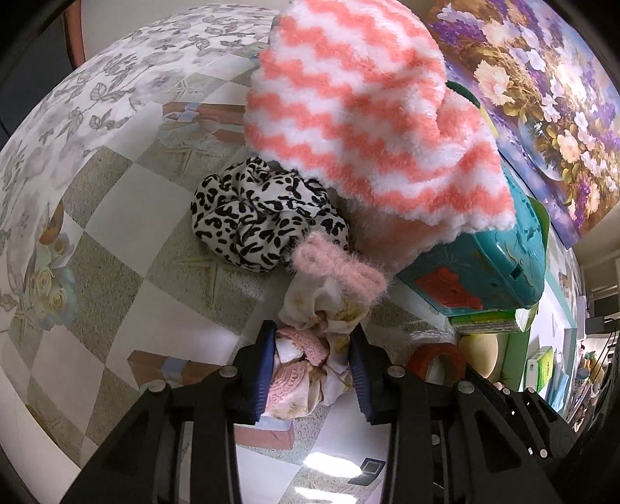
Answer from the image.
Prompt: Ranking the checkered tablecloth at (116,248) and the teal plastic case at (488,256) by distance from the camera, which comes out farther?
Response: checkered tablecloth

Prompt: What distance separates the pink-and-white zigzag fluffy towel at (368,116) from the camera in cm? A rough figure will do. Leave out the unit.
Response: 8

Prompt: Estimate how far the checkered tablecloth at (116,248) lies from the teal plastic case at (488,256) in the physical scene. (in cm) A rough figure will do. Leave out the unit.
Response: 20

